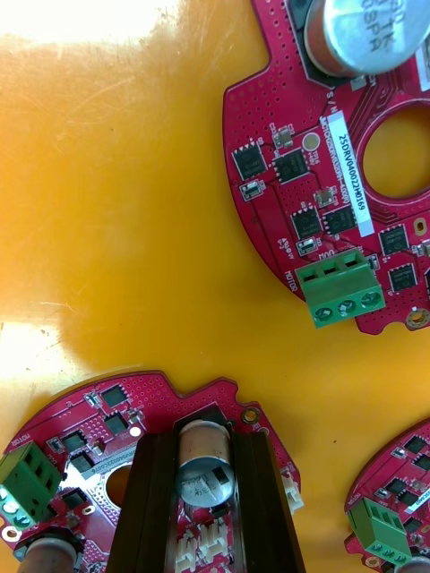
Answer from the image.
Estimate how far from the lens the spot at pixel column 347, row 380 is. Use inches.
4.1 inches
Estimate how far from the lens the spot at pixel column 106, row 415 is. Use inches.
4.0 inches
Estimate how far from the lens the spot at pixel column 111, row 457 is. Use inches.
4.2 inches
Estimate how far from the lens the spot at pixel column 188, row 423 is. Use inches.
4.1 inches
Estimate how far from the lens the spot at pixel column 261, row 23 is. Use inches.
2.5 inches
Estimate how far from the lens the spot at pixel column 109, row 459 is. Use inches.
4.2 inches
